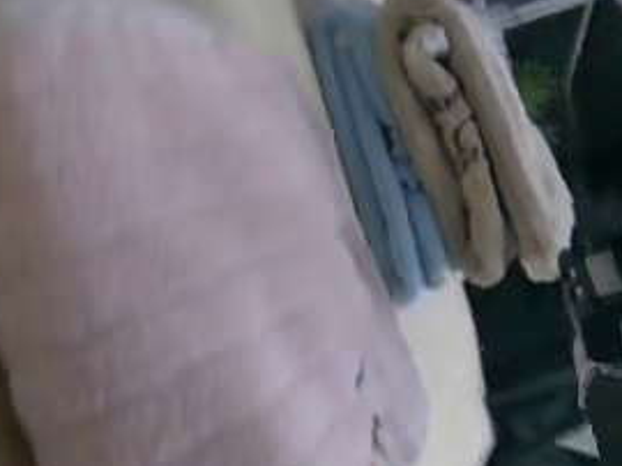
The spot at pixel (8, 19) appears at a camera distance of 15.0 cm.
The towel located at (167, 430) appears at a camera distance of 15.3 cm.
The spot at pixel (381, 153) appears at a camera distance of 47.5 cm.
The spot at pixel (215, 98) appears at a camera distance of 18.5 cm.
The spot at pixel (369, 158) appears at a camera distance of 47.6 cm.
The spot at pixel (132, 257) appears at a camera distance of 15.4 cm.
